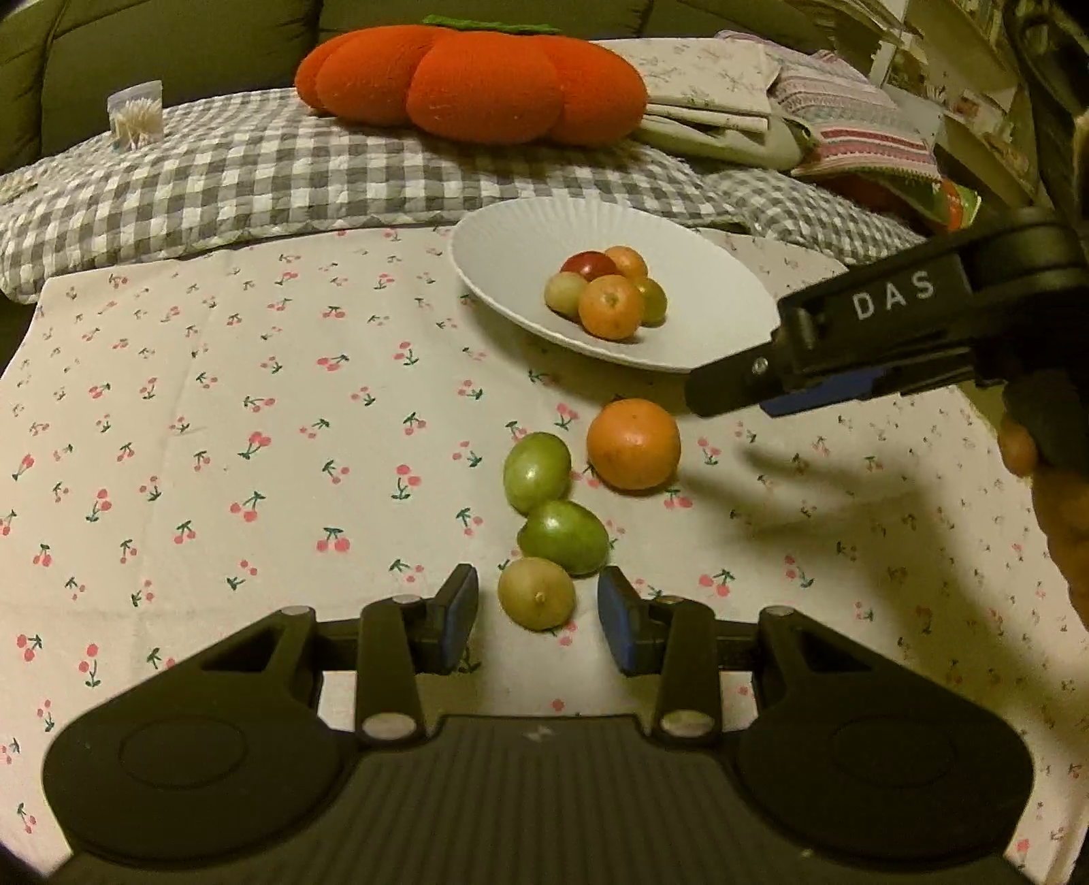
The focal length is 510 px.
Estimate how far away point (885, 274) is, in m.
0.087
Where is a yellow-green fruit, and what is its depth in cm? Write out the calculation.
Pixel: (536, 593)
Edges: (498, 594), (575, 594)
Size in the image = 575 - 498 = 77 px
Actual size ≈ 2.6 cm
Distance from the camera = focal length · actual size / size in the image = 510 · 2.6 / 77 = 17.2 cm
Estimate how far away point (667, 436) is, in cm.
21.3
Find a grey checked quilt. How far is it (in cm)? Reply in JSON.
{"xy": [307, 171], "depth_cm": 32.3}
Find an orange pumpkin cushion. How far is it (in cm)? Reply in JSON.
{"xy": [477, 82], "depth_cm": 31.1}
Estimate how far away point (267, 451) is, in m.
0.207
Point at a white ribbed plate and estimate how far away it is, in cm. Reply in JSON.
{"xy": [722, 320], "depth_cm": 30.4}
